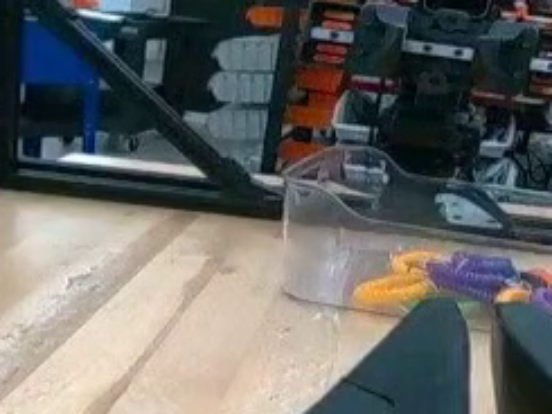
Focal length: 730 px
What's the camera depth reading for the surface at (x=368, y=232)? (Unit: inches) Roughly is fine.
19

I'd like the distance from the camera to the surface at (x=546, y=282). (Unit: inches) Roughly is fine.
18

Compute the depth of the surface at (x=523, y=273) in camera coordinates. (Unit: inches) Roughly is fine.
18

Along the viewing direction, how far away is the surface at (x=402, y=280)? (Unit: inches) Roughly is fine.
19

